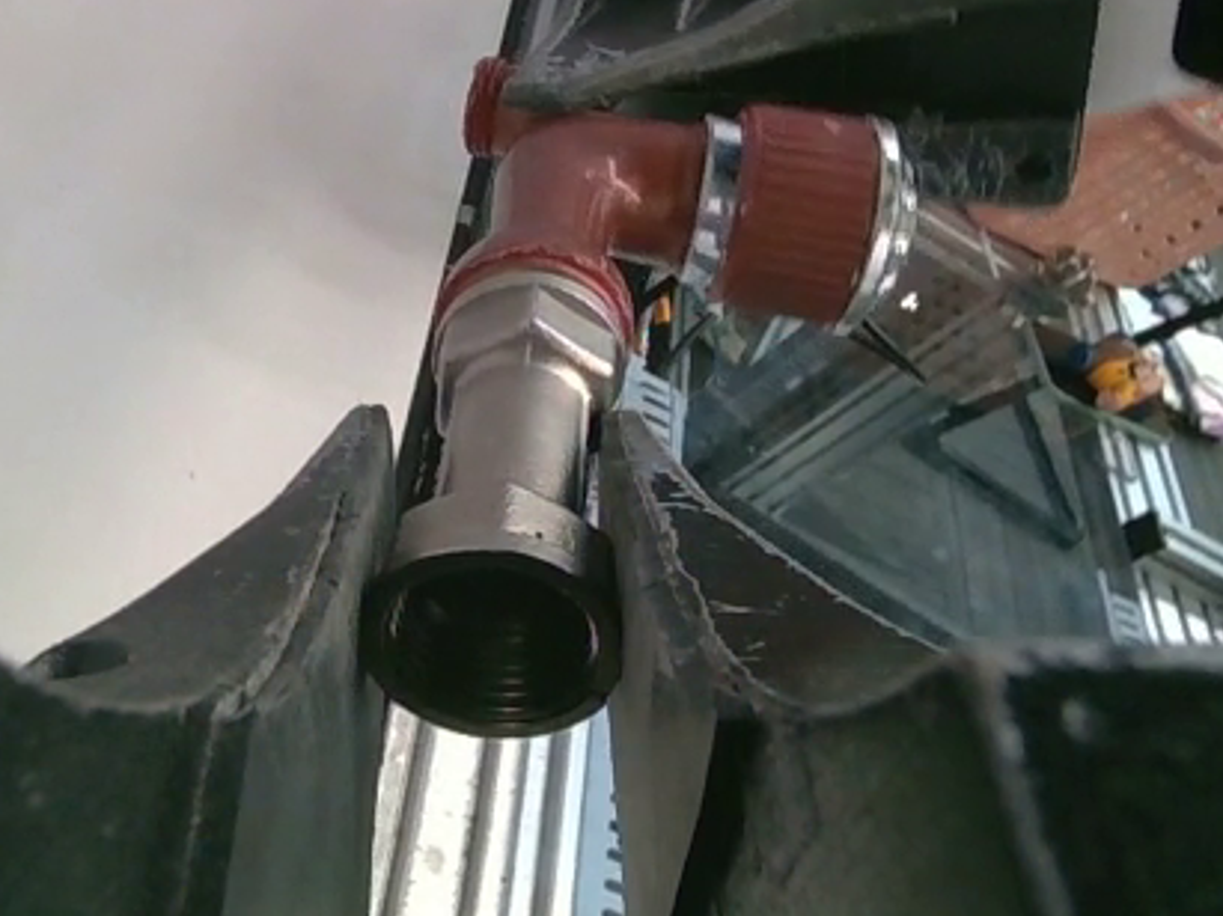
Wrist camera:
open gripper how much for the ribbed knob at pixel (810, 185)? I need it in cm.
2.3cm
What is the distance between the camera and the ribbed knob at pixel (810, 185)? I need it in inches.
7.6in
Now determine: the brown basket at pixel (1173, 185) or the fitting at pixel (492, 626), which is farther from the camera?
the brown basket
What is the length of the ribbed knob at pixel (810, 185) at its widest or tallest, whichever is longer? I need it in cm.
3.4cm
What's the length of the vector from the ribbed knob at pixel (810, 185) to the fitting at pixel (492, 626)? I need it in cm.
9.9cm
